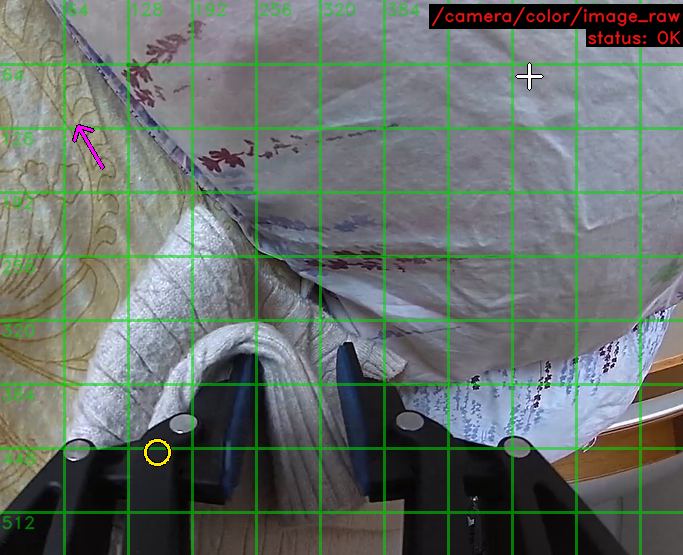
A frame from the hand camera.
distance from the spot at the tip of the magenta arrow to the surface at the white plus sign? 13.4 cm
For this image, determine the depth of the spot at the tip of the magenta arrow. 8.7 cm
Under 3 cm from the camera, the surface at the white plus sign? no
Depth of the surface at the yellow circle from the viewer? 6.2 cm
